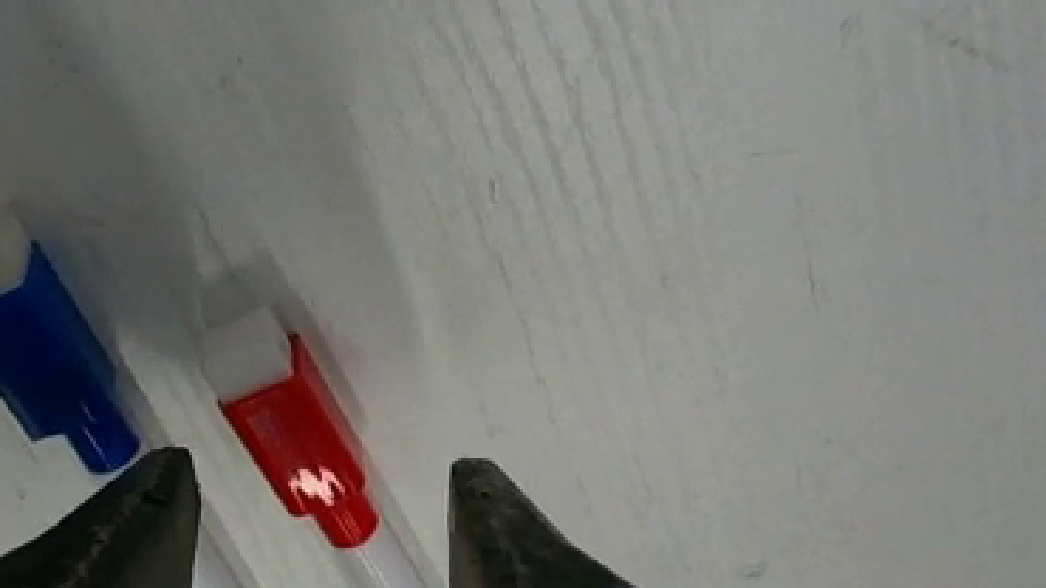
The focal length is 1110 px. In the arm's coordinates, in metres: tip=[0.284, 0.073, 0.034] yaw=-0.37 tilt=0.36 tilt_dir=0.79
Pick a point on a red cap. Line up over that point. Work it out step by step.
Red cap: pixel (286, 422)
Spot straight below the gripper: (309, 433)
Error right in the image ≈ -0.004 m
Error up in the image ≈ 0.002 m
Image right, in the arm's axes = (cos(yaw), sin(yaw)) = (cos(-0.37), sin(-0.37)) = (0.932, -0.362)
Image up, in the arm's axes = (-sin(yaw), cos(yaw)) = (0.362, 0.932)
Move = error right × image right + error up × image up = -0.004 × (0.932, -0.362) + 0.002 × (0.362, 0.932) = (-0.003, 0.003) m
New position = tip + move = (0.284, 0.073) + (-0.003, 0.003) = (0.281, 0.076) m
Length of the move = √((-0.003)² + 0.003²) = 0.004 m
Lined up before the move (within 0.02 m)? 0.004 < 0.02, so yes
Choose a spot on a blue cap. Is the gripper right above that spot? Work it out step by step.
Blue cap: pixel (29, 337)
Spot straight below the gripper: (309, 433)
Error right in the image ≈ -0.036 m
Error up in the image ≈ 0.020 m
Image right, in the arm's axes = (cos(yaw), sin(yaw)) = (cos(-0.37), sin(-0.37)) = (0.932, -0.362)
Image up, in the arm's axes = (-sin(yaw), cos(yaw)) = (0.362, 0.932)
Move = error right × image right + error up × image up = -0.036 × (0.932, -0.362) + 0.020 × (0.362, 0.932) = (-0.026, 0.032) m
New position = tip + move = (0.284, 0.073) + (-0.026, 0.032) = (0.258, 0.105) m
Length of the move = √((-0.026)² + 0.032²) = 0.041 m
Lined up (within 0.02 m)? 0.041 ≥ 0.02, so no
